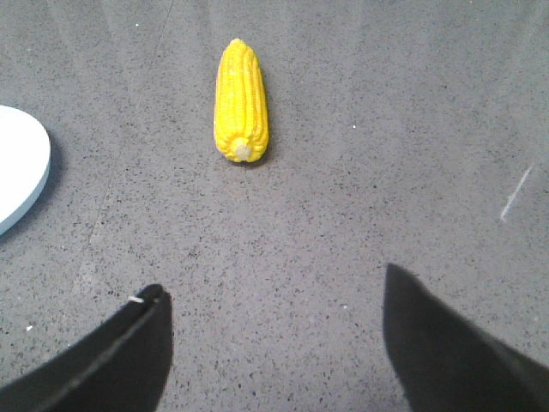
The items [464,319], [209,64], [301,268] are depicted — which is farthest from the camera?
[209,64]

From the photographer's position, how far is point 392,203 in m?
0.37

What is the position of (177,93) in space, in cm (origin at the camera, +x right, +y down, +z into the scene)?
(-10.3, -11.2, 46.3)

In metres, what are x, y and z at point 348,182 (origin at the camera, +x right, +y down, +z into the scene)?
(0.069, -0.012, 0.381)

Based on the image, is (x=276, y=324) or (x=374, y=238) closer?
(x=276, y=324)

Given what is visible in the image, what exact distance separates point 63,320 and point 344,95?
342 millimetres

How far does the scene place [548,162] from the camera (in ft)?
1.30

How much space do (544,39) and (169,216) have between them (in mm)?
514

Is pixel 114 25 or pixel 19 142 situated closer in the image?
pixel 19 142

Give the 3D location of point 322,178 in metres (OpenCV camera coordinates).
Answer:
(0.047, -0.016, 0.384)

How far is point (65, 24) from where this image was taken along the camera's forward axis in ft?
1.83

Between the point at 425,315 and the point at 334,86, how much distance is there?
41.2 cm

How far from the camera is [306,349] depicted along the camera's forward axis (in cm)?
28.5

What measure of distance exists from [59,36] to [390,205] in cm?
45.9

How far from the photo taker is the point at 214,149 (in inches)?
16.08

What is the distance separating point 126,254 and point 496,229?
29.9cm

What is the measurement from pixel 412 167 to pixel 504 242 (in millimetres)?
99

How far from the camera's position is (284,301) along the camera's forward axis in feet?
1.01

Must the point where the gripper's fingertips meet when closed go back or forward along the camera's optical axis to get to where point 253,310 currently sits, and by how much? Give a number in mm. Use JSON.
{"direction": "forward", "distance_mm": 186}

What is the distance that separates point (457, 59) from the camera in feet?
1.66

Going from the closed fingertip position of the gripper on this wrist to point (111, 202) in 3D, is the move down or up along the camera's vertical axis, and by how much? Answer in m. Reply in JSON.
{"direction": "up", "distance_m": 0.026}

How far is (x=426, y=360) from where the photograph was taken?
0.09 meters

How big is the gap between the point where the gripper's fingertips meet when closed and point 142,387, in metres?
0.04

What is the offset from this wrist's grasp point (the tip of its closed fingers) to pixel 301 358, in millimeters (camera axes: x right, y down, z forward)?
(17, 76, 165)

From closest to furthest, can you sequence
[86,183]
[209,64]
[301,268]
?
[301,268] < [86,183] < [209,64]

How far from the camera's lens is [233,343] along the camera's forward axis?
0.29m

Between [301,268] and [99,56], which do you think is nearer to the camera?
[301,268]
